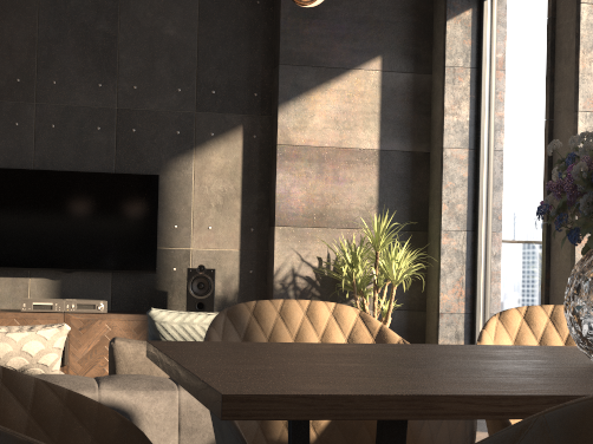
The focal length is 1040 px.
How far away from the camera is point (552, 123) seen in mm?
6143

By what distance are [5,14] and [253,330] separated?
18.9 feet

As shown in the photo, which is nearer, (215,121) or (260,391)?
(260,391)

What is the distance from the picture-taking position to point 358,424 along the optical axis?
2343 millimetres

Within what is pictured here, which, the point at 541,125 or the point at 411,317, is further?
the point at 411,317

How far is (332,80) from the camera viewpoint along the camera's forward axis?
7.82 metres

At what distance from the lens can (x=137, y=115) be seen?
765cm

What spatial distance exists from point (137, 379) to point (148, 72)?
5.16m

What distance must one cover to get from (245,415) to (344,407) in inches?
4.5

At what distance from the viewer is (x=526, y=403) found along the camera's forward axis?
1.23 metres

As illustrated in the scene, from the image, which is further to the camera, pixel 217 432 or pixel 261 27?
pixel 261 27

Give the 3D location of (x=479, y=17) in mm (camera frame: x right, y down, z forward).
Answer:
(1333, -1500, 7768)

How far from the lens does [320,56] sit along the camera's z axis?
7807mm

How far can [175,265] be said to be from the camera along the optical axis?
7.68m

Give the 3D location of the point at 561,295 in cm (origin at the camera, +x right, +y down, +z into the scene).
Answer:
(149, 42, 597)

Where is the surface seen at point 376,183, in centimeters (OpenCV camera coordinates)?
(60, -29, 788)

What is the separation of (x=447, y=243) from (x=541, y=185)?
1.03m

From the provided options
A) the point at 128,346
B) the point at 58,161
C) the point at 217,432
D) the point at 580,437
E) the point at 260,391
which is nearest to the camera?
the point at 580,437

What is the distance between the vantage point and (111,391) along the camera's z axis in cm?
272

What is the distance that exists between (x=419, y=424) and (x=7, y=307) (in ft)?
18.5

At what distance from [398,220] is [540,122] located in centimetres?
146

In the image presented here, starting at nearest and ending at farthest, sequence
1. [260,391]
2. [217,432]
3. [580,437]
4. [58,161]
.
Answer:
[580,437] → [260,391] → [217,432] → [58,161]

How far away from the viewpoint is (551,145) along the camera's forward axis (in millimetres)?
1696
